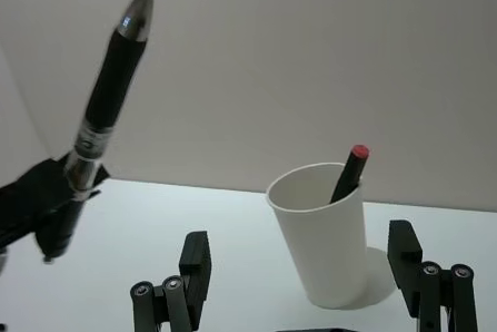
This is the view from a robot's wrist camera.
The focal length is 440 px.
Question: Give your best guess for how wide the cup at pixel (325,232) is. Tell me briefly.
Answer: The span of the cup at pixel (325,232) from edge to edge is 7.0 cm.

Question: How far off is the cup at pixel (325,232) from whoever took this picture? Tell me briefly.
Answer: Seen from the camera, the cup at pixel (325,232) lies at a depth of 36.2 cm.

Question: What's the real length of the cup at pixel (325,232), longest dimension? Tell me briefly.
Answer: In real life, the cup at pixel (325,232) is about 12.7 cm long.

